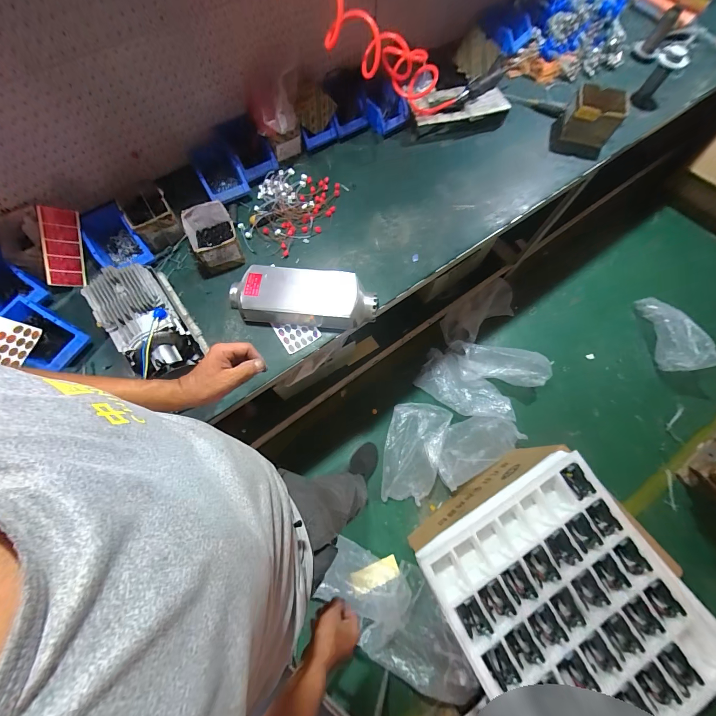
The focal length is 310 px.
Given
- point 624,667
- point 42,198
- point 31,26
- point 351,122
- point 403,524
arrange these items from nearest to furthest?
1. point 31,26
2. point 624,667
3. point 42,198
4. point 351,122
5. point 403,524

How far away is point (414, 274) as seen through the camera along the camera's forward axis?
879mm

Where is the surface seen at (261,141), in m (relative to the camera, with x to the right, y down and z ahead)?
(-0.288, -0.647, 0.922)

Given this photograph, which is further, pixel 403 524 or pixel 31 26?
pixel 403 524

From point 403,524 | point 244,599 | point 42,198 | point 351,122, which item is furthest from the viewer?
point 403,524

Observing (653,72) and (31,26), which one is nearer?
(31,26)

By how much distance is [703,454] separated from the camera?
1.41 metres

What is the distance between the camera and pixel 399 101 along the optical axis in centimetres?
96.9

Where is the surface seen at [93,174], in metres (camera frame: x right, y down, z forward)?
(-0.730, -0.505, 0.851)

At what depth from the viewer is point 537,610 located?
0.71 m

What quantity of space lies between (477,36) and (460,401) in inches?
49.19

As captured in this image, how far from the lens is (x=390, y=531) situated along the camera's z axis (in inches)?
51.10

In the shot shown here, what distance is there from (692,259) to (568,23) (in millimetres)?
1435

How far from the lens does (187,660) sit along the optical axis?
0.16 meters

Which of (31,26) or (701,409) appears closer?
(31,26)

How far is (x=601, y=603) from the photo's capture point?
0.76 meters

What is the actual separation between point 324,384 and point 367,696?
1.18m

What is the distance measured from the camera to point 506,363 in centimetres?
144.0

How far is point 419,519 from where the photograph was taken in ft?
4.29

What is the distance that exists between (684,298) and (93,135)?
263.0 cm

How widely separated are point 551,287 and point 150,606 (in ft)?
6.64

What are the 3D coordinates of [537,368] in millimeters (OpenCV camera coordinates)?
(820, 48, 1416)

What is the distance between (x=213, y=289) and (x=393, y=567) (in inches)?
47.75
